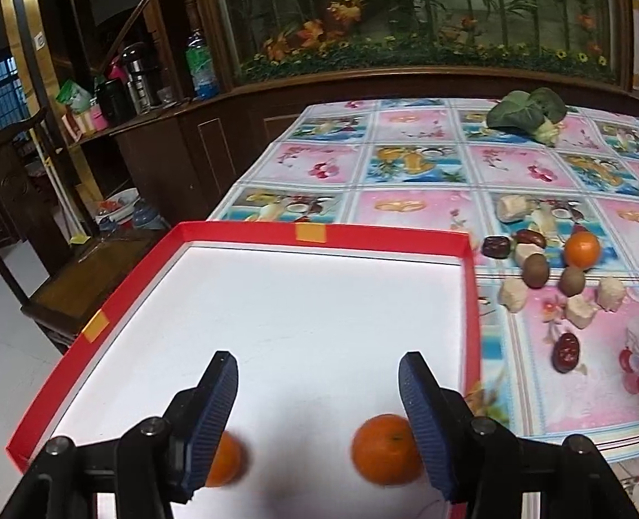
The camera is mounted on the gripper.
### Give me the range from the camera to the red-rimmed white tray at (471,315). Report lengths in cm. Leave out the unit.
19.6

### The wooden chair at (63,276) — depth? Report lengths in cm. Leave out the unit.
88.5

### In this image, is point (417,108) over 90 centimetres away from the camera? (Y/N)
N

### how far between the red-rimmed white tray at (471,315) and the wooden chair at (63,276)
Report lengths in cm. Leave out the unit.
113.8

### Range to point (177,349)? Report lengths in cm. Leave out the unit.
22.8

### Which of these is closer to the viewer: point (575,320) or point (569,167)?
point (575,320)

